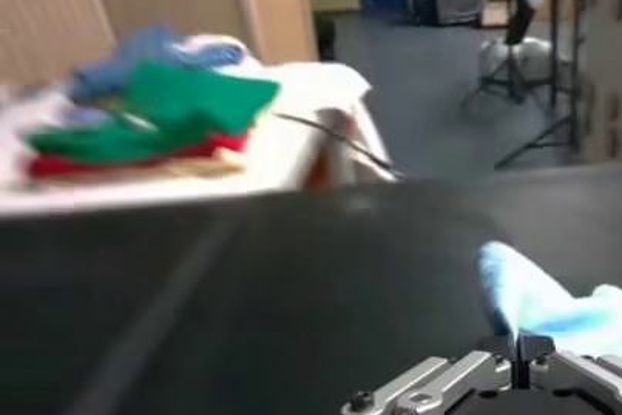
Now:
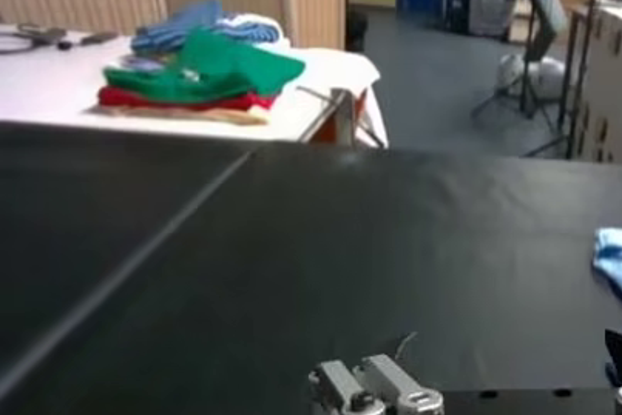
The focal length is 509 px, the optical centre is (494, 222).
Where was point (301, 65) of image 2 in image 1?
[275, 87]
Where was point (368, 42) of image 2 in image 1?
[339, 48]
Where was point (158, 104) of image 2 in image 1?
[100, 166]
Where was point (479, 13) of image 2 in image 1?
[447, 1]
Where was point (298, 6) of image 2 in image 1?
[261, 18]
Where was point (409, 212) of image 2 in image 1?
[461, 275]
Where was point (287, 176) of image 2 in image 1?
[283, 245]
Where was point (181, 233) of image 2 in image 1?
[141, 371]
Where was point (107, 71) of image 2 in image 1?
[32, 135]
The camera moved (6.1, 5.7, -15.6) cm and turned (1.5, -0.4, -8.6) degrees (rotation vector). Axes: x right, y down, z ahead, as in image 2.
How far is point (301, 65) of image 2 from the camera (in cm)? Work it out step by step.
Match in image 1: (275, 87)
Lens distortion: small
Corrected for the turn = (275, 87) rotated by (-1.5, 0.4, 8.6) degrees = (302, 71)
Parallax in y = 71 - 65 = 6 px, too small to triangulate
Depth ≈ 94.4 cm
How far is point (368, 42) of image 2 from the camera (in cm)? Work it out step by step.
Match in image 1: (339, 48)
Lens distortion: small
Corrected for the turn = (339, 48) rotated by (-1.5, 0.4, 8.6) degrees = (371, 42)
Parallax in x = 371 - 368 = 3 px, too small to triangulate
Depth ≈ 529.9 cm
